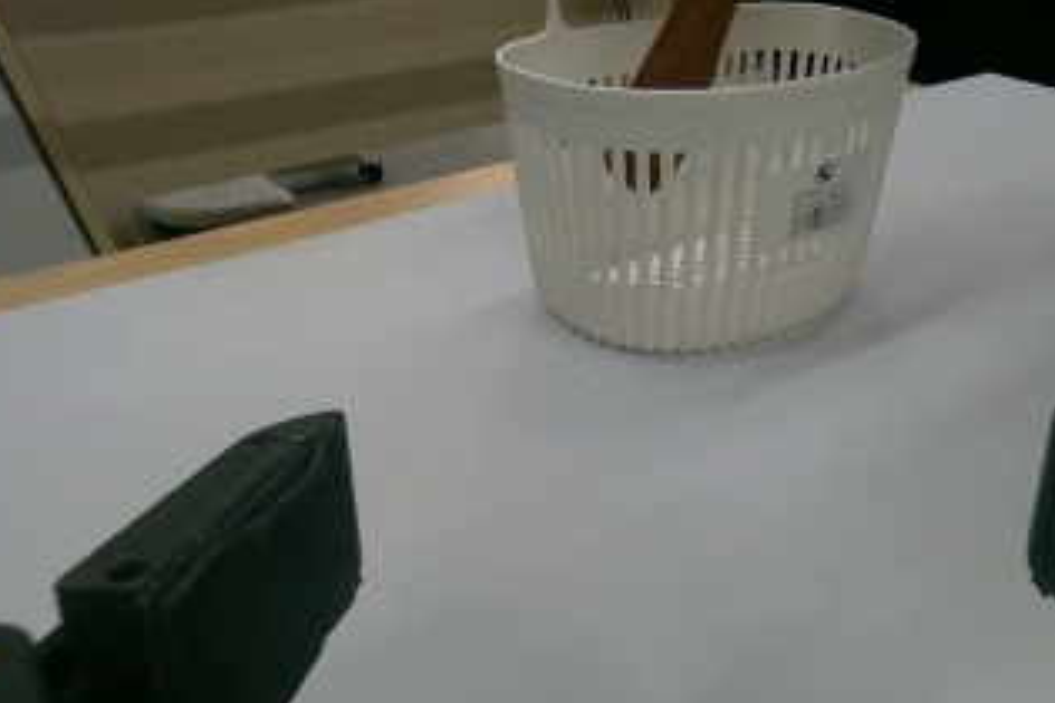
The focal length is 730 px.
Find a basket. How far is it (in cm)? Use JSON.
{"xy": [698, 192], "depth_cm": 24.0}
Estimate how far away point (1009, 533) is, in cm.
20.9
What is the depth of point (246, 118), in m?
1.26
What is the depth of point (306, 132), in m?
1.32
